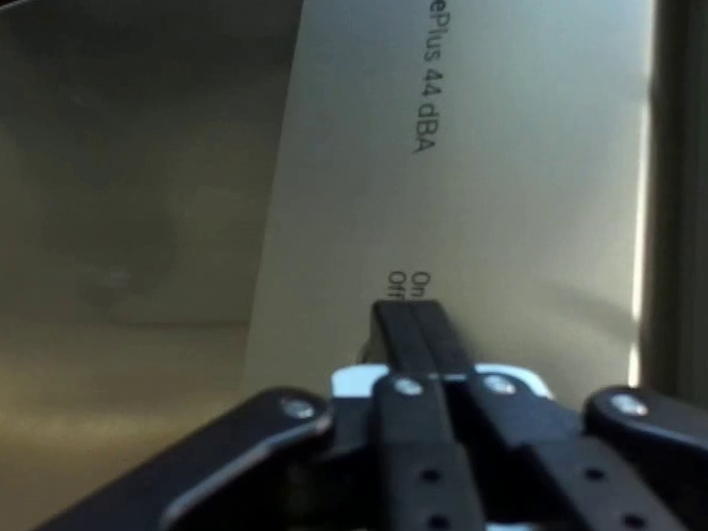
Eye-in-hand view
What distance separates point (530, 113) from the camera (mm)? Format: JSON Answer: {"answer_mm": 183}
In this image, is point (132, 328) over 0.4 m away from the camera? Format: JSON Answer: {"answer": false}
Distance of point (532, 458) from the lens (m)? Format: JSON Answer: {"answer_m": 0.105}
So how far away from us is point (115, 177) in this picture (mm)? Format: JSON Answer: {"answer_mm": 257}
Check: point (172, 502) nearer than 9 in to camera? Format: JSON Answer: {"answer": true}
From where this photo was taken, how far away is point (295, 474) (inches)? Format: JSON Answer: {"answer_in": 4.6}
